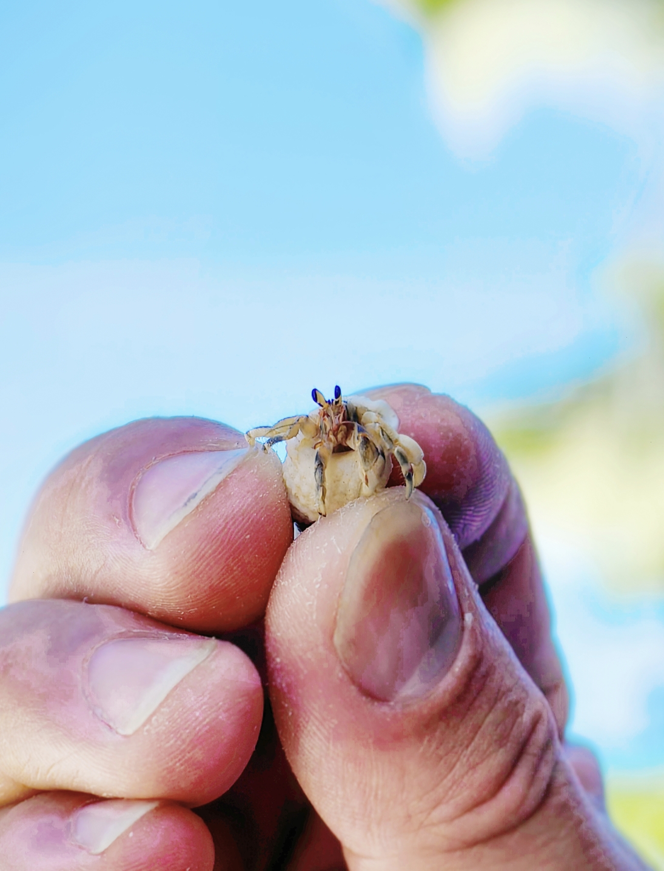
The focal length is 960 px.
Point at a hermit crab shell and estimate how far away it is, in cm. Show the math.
Position in the image: (335, 470)
Opposite edges: (291, 504), (396, 416)
Size in the image = sqrt((396 - 291)^2 + (504 - 416)^2) = 137 px
Real size ≈ 1.0 cm
Depth = focal length * real size / size in the image = 960 * 1.0 / 137 = 7.0 cm
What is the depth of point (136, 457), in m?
0.075
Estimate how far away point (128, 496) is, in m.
0.073
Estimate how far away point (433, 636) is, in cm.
6.5
